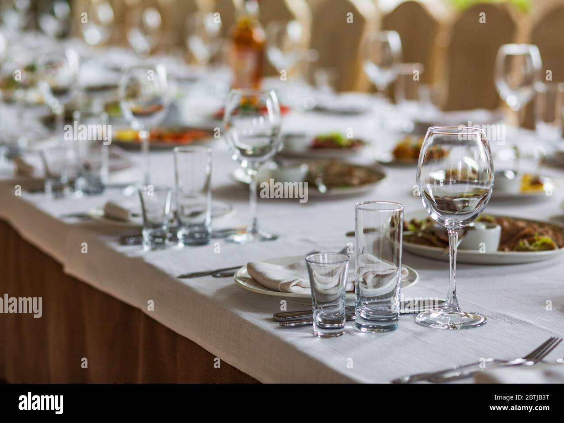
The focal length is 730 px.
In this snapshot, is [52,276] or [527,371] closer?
[527,371]

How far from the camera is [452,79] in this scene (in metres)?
3.44

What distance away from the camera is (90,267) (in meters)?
1.21

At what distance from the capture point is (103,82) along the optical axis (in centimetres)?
305

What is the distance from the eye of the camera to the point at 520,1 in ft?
32.6

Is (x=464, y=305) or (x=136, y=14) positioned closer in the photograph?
(x=464, y=305)

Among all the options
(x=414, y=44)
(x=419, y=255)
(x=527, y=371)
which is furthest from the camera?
(x=414, y=44)

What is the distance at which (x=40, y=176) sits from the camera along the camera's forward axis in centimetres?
161

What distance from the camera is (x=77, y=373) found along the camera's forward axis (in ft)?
4.57

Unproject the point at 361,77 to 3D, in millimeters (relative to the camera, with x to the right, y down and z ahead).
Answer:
(450, -757, 4128)

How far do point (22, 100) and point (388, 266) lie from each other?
1620 millimetres

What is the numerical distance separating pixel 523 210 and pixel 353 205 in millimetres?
323

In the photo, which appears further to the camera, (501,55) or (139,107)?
(501,55)

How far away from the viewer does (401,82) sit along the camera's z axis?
247 centimetres

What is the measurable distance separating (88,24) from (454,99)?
8.66 ft

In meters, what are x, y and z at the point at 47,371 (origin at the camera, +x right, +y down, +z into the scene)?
(-0.49, 0.33, 1.53)

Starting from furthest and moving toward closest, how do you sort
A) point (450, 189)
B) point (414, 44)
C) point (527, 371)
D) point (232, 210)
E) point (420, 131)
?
1. point (414, 44)
2. point (420, 131)
3. point (232, 210)
4. point (450, 189)
5. point (527, 371)

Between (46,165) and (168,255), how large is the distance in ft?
1.73

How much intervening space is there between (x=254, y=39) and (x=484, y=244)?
5.86ft

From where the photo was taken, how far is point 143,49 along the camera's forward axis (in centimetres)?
368

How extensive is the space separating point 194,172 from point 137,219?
0.15 metres

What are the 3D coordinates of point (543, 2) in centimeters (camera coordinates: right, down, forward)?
(202, -161, 564)

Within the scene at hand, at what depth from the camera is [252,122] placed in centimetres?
120
